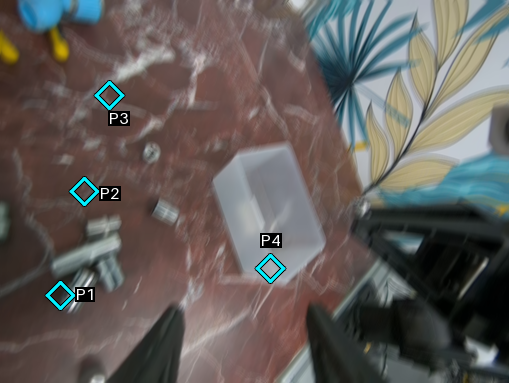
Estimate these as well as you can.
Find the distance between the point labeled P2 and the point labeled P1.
Approximately 3.3 inches

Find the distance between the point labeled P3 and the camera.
Approximately 9.0 inches

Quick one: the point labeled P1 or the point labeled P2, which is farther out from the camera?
The point labeled P2

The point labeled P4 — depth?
Approximately 9.2 inches

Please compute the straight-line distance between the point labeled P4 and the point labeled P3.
Approximately 10.0 inches

